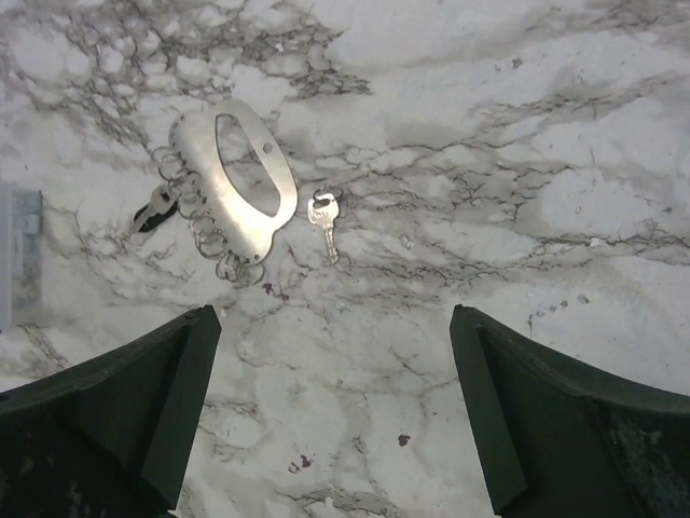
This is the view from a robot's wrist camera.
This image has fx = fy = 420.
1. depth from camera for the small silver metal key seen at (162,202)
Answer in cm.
36.8
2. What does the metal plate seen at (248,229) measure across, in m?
0.075
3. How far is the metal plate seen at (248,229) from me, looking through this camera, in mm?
344
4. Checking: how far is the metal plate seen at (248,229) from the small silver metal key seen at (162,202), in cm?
8.9
